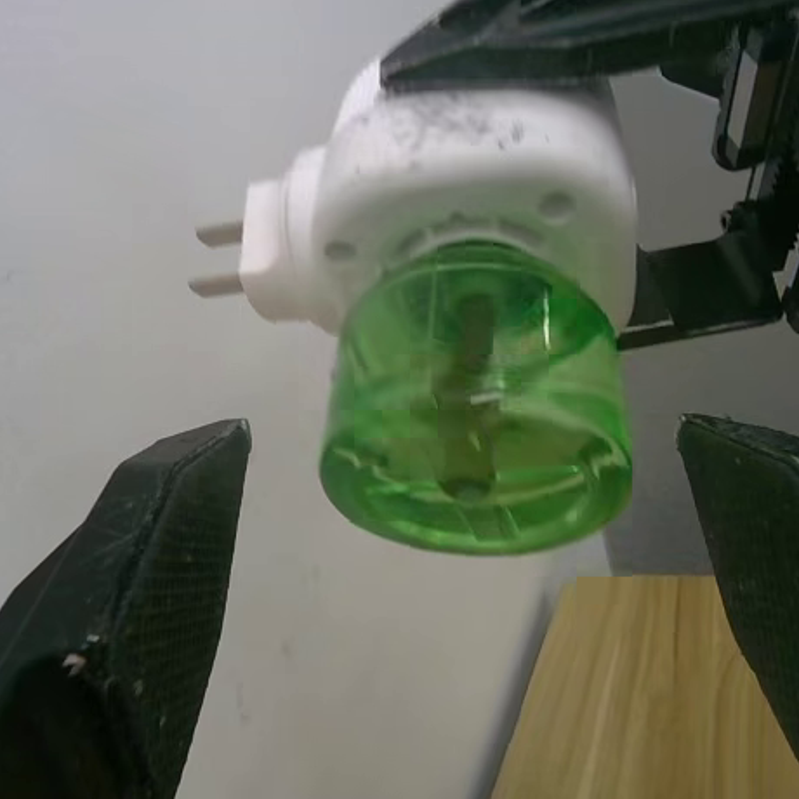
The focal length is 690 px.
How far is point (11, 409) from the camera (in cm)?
21.6
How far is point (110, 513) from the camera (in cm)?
7.0
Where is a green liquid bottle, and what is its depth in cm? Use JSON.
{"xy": [476, 438], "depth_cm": 8.7}
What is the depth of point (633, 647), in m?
0.471
